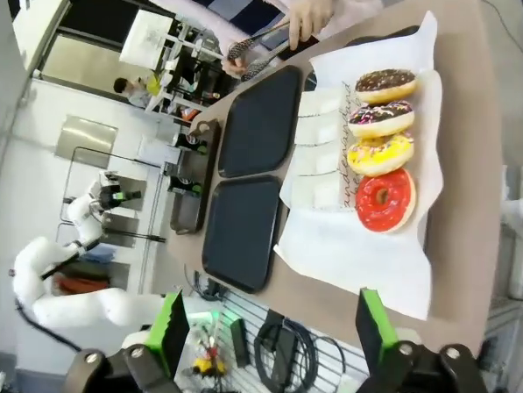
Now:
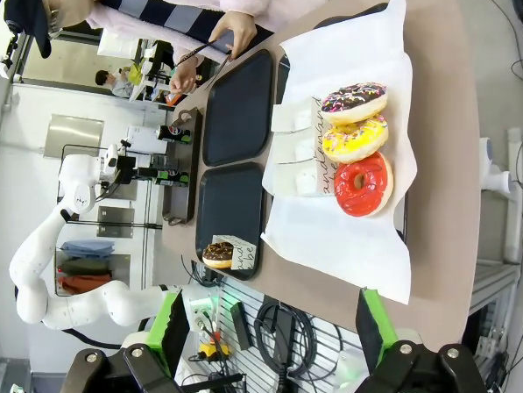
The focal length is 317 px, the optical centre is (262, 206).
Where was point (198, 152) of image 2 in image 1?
[213, 163]
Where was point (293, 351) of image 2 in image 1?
[293, 372]
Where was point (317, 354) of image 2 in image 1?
[318, 377]
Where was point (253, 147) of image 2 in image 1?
[272, 160]
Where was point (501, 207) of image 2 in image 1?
[509, 244]
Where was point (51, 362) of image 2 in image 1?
[36, 361]
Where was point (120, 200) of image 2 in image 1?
[126, 209]
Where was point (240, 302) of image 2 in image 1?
[241, 318]
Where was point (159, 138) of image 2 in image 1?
[176, 145]
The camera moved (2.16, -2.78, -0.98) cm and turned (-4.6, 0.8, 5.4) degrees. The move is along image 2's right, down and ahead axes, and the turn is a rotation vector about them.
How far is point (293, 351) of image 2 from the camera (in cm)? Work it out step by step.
Same point in image 1: (293, 372)
Lens distortion: too large to triangulate
Depth by eye ≈ 76.8 cm
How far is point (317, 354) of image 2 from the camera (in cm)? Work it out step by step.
Same point in image 1: (318, 377)
Lens distortion: too large to triangulate
Depth by eye ≈ 70.4 cm
